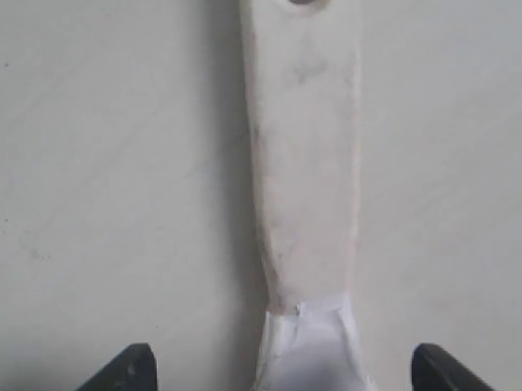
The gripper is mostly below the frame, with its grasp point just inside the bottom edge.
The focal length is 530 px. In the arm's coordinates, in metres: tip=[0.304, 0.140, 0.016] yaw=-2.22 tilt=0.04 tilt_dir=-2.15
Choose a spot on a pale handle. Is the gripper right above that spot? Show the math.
Pale handle: pixel (299, 191)
Where the gripper would land: (283, 339)
Error right in the image ≈ 0.003 m
Error up in the image ≈ 0.039 m
Image right, in the arm's axes = (cos(yaw), sin(yaw)) = (cos(-2.22), sin(-2.22)) = (-0.605, -0.797)
Image up, in the arm's axes = (-sin(yaw), cos(yaw)) = (0.797, -0.605)
Move = error right * image right + error up * image up = 0.003 * (-0.605, -0.797) + 0.039 * (0.797, -0.605) = (0.029, -0.026) m
Target = tip + move = (0.304, 0.140) + (0.029, -0.026) = (0.333, 0.114) m
Length of the move = sqrt(0.029^2 + (-0.026)^2) = 0.039 m
Lined up (within 0.02 m)? 0.039 >= 0.02, so no
